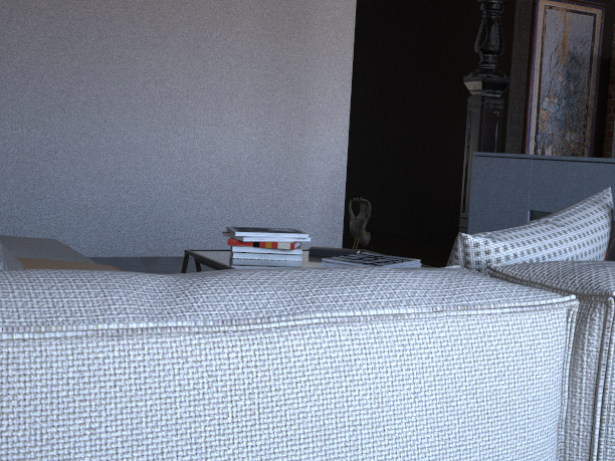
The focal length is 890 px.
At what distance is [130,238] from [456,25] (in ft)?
12.3

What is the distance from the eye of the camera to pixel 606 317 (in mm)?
1106

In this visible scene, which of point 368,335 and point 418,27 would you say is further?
point 418,27

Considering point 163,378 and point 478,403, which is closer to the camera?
point 163,378

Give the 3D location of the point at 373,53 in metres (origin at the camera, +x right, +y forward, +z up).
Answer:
(0.70, 9.45, 1.88)

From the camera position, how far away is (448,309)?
3.30ft

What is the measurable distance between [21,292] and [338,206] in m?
5.97

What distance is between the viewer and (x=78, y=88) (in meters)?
5.88

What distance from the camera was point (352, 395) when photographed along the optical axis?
929mm

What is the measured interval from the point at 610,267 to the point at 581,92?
6858mm

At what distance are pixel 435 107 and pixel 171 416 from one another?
306 inches

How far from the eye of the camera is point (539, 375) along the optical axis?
1050mm

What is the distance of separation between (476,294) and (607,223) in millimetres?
656

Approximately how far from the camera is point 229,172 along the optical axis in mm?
6389

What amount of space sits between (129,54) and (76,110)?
0.51 meters

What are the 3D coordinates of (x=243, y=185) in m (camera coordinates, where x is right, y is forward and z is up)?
(-0.46, 6.45, 0.33)

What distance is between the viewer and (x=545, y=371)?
3.46 ft

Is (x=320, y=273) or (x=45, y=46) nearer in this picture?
(x=320, y=273)

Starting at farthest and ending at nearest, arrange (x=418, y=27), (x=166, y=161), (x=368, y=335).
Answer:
(x=418, y=27)
(x=166, y=161)
(x=368, y=335)

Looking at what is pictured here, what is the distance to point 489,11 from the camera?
4.93m

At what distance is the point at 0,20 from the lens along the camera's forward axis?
5.63 meters

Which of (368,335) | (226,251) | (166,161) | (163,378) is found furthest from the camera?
(166,161)

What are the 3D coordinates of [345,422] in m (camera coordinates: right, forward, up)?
(0.04, 0.92, -0.20)
